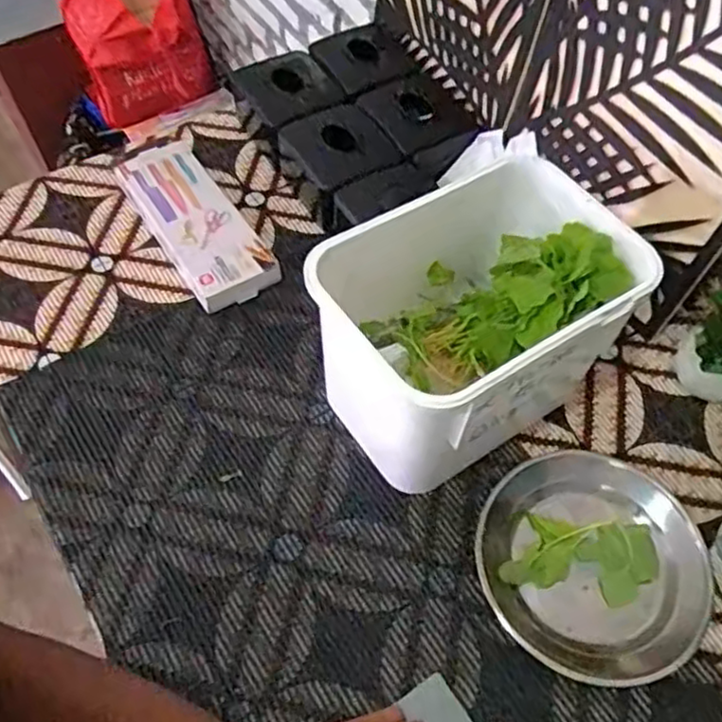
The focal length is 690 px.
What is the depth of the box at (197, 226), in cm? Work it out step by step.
Endpoints: (149, 149), (250, 299)
Actual size ≈ 22.2 cm
Size in pixels = √((250 − 149)² + (299 − 149)²) = 181 px
Distance = focal length × actual size / size in pixels = 690 × 22.2 / 181 = 84.6 cm
